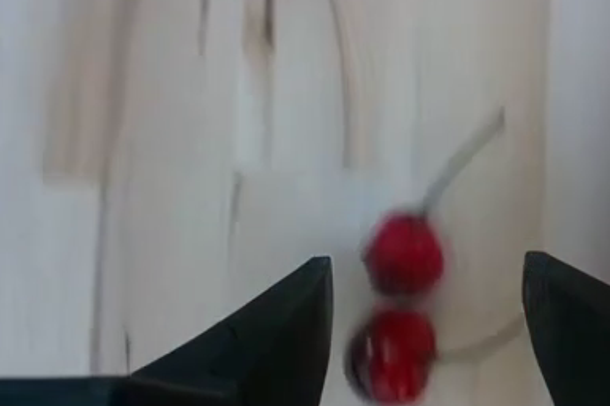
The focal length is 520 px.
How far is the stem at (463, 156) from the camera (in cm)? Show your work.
True span ≈ 3.3 cm
Edge pixels: (418, 208), (503, 113)
Span in pixels = √((503 - 418)² + (208 - 113)²) = 127 px
Depth = focal length × true span / span in pixels = 520 × 3.3 / 127 = 13.5 cm
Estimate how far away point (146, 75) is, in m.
0.157
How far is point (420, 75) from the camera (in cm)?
14.0
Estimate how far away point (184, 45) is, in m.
0.155
